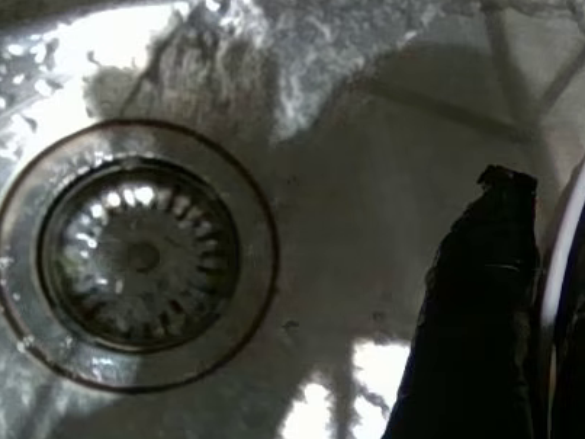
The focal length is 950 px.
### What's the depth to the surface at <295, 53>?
approximately 16.8in

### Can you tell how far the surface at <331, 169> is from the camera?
approximately 16.8in

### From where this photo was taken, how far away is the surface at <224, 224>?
approximately 16.8in

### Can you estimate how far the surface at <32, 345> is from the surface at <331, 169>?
approximately 5.8in

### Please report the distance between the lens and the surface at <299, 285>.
approximately 16.6in

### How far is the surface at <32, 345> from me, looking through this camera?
approximately 16.3in

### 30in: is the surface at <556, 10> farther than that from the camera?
no

